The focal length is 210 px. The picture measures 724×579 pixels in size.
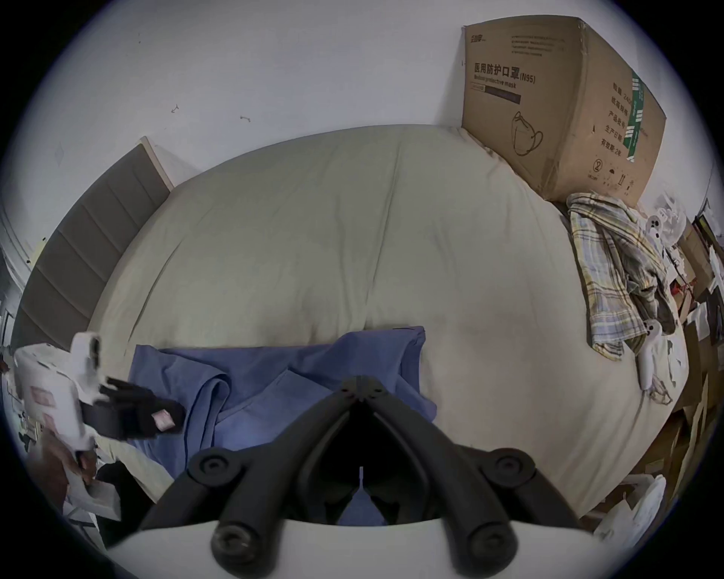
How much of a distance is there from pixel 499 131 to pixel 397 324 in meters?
0.704

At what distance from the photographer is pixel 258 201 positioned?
1.424ft

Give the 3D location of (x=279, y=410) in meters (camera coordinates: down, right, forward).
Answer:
(0.116, -0.080, 0.176)

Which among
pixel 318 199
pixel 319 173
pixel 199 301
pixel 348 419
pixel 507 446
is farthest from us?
pixel 319 173

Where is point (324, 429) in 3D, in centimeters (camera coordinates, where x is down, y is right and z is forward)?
(4.6, -1.2, 6.0)

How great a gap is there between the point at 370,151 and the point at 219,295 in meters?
0.527

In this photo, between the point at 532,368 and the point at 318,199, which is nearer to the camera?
the point at 532,368

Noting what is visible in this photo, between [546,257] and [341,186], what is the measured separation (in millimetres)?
413

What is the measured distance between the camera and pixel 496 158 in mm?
478

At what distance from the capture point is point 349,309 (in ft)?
0.830

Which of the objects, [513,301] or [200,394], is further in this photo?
[513,301]

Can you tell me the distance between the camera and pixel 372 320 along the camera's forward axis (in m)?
0.241

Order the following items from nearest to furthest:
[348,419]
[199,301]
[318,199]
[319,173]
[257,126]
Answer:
1. [348,419]
2. [199,301]
3. [318,199]
4. [319,173]
5. [257,126]

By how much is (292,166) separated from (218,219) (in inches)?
10.08

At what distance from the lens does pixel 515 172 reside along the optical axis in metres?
0.442

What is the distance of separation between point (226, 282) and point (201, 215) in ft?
1.132

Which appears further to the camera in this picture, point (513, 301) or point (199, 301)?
point (199, 301)

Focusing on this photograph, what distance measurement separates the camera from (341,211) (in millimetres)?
365

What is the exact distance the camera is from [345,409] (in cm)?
7.3

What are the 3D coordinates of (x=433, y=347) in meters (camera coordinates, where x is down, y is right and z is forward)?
(0.062, 0.076, 0.216)

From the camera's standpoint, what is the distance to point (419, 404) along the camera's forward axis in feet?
0.568

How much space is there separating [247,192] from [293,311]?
0.420 meters

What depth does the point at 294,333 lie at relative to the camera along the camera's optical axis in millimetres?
242
